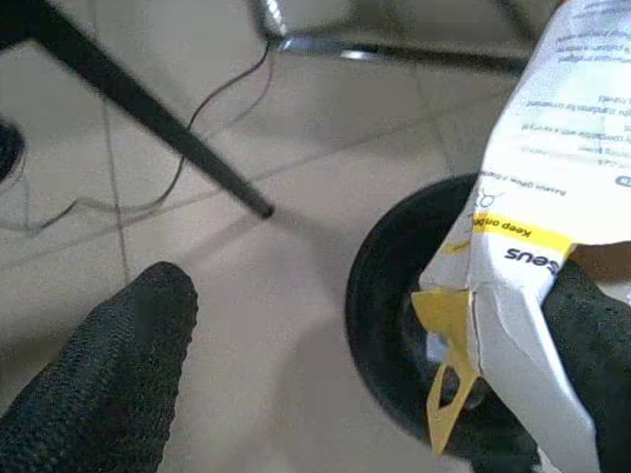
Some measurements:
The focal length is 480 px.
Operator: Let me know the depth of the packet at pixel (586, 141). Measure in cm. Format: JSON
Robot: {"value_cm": 10}
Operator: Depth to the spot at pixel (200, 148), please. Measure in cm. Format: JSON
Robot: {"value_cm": 53}
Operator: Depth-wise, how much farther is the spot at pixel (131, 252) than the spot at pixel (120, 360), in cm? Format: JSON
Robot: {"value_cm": 74}
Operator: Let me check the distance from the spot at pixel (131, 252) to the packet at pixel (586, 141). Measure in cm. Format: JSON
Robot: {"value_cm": 80}
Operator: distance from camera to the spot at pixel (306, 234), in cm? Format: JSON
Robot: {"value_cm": 75}
